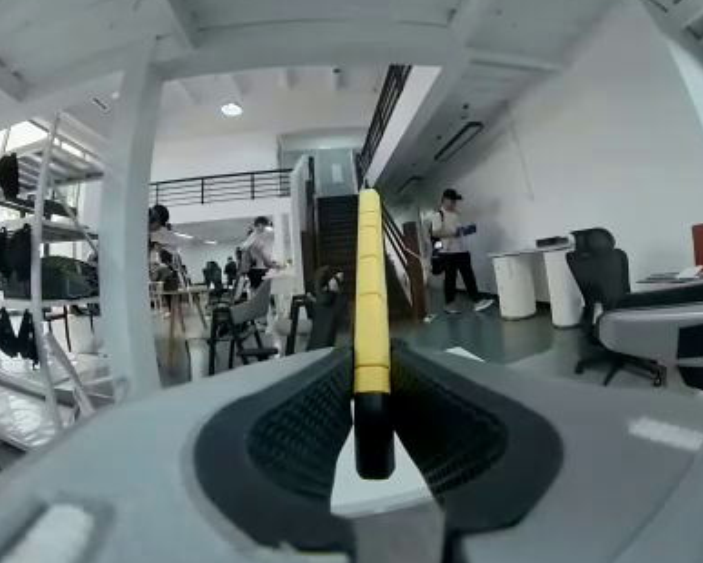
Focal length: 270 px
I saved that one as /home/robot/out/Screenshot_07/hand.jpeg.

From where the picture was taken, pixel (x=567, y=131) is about 1.92m away.
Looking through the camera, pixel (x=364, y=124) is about 6.48m away.
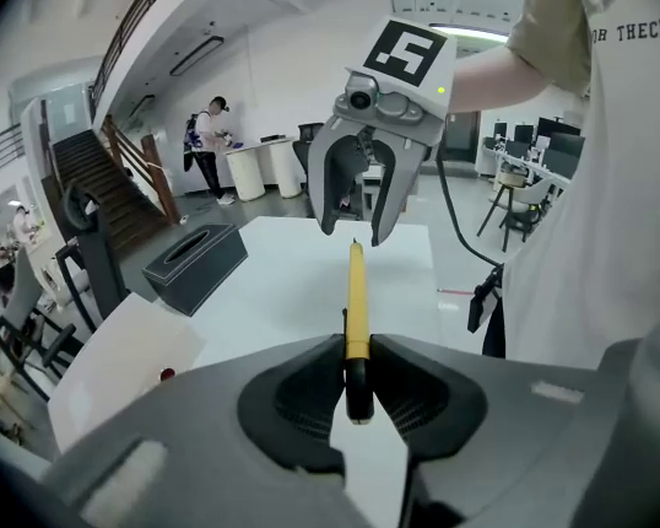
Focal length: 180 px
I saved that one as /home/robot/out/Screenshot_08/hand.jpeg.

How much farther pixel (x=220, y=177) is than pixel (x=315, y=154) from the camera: 3.00m.
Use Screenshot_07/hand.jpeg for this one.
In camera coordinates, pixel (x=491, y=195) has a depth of 3.41m.
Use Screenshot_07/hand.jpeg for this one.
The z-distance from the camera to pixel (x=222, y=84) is 5.28m.
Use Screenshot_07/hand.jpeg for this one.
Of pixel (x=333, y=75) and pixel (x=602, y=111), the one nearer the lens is pixel (x=602, y=111).
